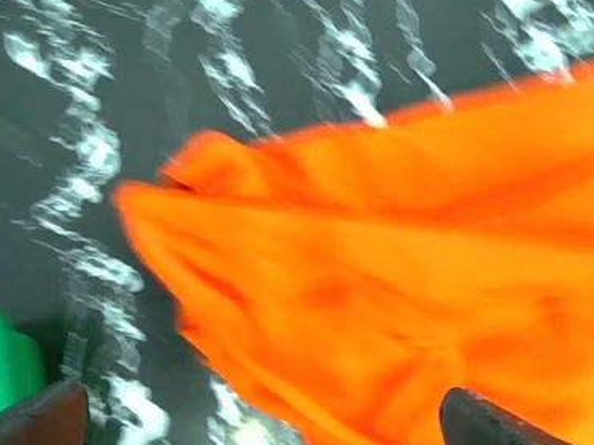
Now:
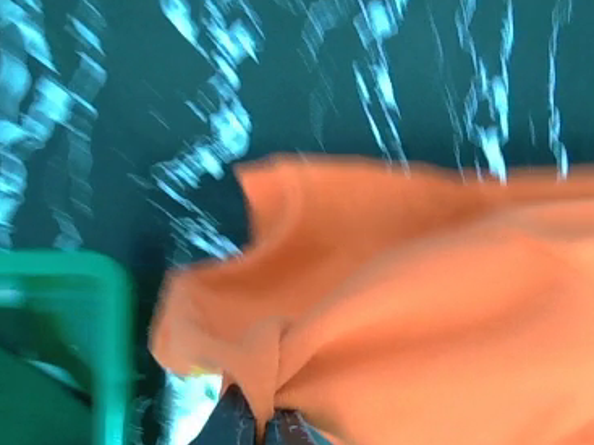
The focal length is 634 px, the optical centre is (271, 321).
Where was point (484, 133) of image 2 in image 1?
[346, 88]
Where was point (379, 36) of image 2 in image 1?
[222, 22]
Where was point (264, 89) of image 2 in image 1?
[123, 104]
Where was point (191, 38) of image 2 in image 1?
[43, 74]
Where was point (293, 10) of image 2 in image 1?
[135, 18]
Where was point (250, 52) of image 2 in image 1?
[102, 71]
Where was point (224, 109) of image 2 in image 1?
[87, 134]
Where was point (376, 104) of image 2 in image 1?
[235, 90]
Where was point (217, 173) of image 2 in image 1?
[95, 198]
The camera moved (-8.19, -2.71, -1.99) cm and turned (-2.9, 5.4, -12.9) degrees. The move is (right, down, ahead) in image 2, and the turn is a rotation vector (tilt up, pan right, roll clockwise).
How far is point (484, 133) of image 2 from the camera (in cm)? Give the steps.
In image 1: (346, 88)
Lens distortion: small
Without the rotation = (346, 88) rotated by (2.9, -5.4, 12.9) degrees = (341, 70)
Disparity in x = 341 - 484 = -143 px
Pixels from centre = 341 - 271 = 70 px
Depth = (focal length · move right - pixels from centre · move ahead) / disparity = (634 · (-8.19) - 70 · (-1.99)) / (-143) = (-5192.46 - (-139.3)) / (-143) = -5053.16 / (-143) = 35.3 cm
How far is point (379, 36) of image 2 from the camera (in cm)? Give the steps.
In image 1: (222, 22)
Lens distortion: small
Without the rotation = (222, 22) rotated by (2.9, -5.4, 12.9) degrees = (234, -31)
Disparity in x = 234 - 379 = -145 px
Pixels from centre = 234 - 271 = -37 px
Depth = (focal length · move right - pixels from centre · move ahead) / disparity = (634 · (-8.19) - (-37) · (-1.99)) / (-145) = (-5192.46 - 73.63) / (-145) = -5266.09 / (-145) = 36.3 cm
